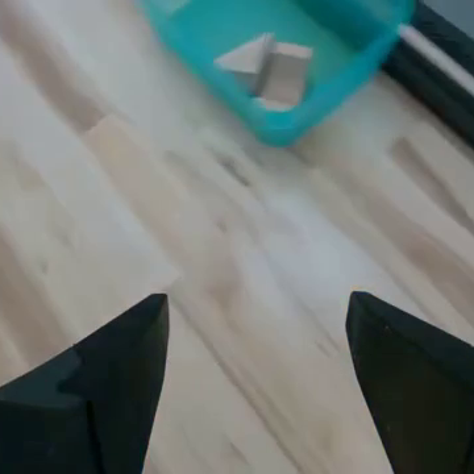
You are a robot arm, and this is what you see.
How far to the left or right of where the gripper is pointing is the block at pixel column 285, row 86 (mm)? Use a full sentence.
Relative to the jaws, the side-to-side position of the block at pixel column 285, row 86 is 40 mm right.
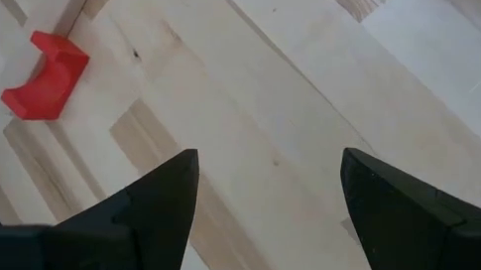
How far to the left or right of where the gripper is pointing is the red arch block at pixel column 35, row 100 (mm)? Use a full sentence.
Relative to the jaws, the side-to-side position of the red arch block at pixel column 35, row 100 is 169 mm left.
